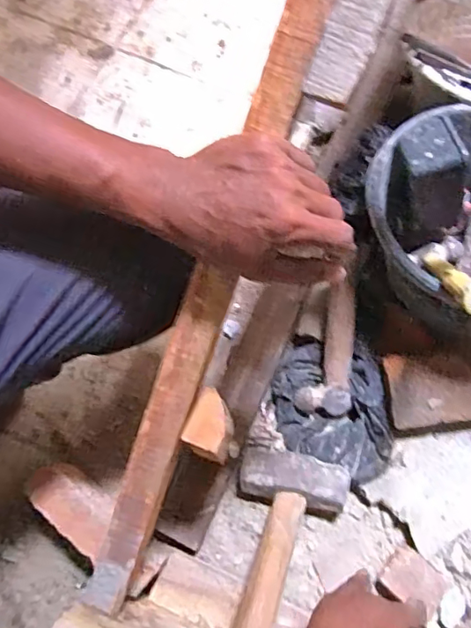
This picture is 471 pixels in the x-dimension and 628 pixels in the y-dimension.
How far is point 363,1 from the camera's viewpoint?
0.338 meters

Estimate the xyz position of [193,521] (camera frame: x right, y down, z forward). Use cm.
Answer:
(-3.9, 23.5, 63.7)

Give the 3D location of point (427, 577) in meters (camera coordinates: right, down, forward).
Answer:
(0.227, 0.303, 0.603)

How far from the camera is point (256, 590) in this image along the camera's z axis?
56.3cm

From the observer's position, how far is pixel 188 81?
87.7 cm

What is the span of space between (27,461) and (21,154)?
1.579 ft

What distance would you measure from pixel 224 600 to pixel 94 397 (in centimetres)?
29.1

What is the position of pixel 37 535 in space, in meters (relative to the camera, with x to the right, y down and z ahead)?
(-0.225, 0.262, 0.702)

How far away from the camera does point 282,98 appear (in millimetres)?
372

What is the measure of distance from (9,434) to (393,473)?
48.3 cm

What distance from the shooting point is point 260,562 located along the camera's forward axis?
1.899ft

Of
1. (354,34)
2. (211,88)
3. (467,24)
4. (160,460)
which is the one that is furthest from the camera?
(211,88)

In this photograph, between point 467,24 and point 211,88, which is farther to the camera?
point 211,88

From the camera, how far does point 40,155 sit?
1.151ft

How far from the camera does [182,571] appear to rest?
63.6cm

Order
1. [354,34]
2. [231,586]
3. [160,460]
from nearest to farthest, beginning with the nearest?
[354,34], [160,460], [231,586]

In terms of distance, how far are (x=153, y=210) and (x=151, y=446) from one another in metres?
0.218

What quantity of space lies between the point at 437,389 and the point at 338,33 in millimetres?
431

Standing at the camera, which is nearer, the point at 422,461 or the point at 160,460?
the point at 160,460

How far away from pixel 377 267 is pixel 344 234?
325mm

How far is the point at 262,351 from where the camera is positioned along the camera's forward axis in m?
0.685

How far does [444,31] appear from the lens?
72.3 centimetres
